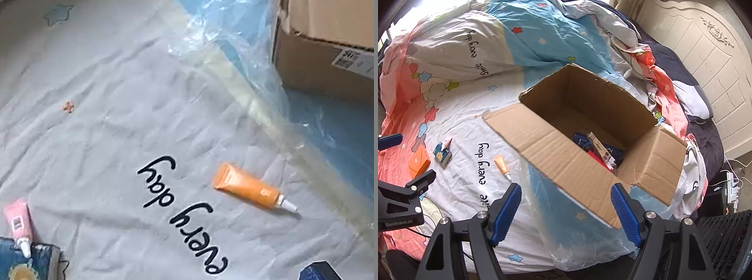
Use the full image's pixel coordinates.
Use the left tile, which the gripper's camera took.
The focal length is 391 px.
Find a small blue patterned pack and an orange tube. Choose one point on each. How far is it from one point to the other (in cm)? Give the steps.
Small blue patterned pack: pixel (26, 269), depth ≈ 32.0 cm
Orange tube: pixel (250, 188), depth ≈ 32.1 cm
Offset across the image ≈ 20.6 cm
Depth offset = 32.1 − 32.0 = 0.1 cm
Distance = √(offset across the image² + depth offset²) = √(20.6² + 0.1²) = 20.6 cm
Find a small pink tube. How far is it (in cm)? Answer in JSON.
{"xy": [20, 222], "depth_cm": 33.9}
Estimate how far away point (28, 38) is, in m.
0.422
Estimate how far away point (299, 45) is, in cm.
27.6
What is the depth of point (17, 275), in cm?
32.0
